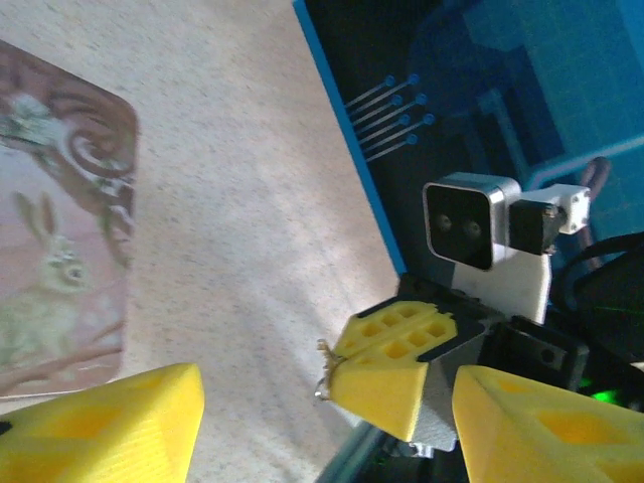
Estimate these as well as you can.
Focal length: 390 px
Question: Now determine: the spot at (172, 222) or the spot at (66, 97), which is farther from the camera?
Answer: spot at (172, 222)

Question: Now determine: the spot at (518, 206) or the spot at (293, 452), which is farther from the camera?
Answer: spot at (293, 452)

Question: Now determine: the spot at (60, 172) or the spot at (173, 153), which is farther from the camera?
Answer: spot at (173, 153)

